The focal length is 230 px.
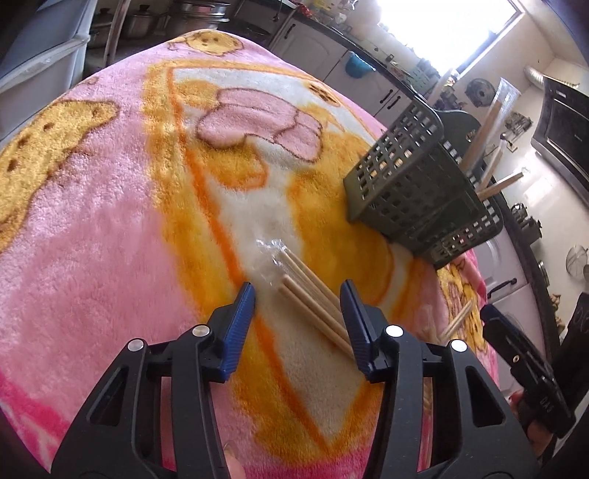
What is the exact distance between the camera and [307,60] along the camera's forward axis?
3.721ft

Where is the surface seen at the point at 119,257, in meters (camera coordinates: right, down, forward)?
(-0.087, 0.011, 0.089)

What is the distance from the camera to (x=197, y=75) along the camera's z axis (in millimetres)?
209

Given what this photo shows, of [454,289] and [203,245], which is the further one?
[454,289]

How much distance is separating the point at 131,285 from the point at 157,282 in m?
0.014

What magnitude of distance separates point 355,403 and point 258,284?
0.330 feet

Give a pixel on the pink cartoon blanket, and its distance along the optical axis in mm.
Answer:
[110,221], 94 mm

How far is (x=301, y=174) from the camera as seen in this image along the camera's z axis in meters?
0.200

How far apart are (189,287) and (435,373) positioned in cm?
11.6

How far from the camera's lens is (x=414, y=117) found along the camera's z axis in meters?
0.160

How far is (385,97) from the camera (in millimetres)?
1179

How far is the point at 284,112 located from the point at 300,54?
1.315 m

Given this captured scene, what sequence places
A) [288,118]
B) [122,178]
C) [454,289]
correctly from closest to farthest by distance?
[122,178] → [288,118] → [454,289]

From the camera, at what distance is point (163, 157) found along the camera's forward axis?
132mm

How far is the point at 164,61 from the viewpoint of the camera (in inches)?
7.67

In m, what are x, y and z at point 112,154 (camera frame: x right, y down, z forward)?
(-0.122, -0.054, 0.110)

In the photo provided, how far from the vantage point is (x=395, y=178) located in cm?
16.6

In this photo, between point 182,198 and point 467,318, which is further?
point 467,318
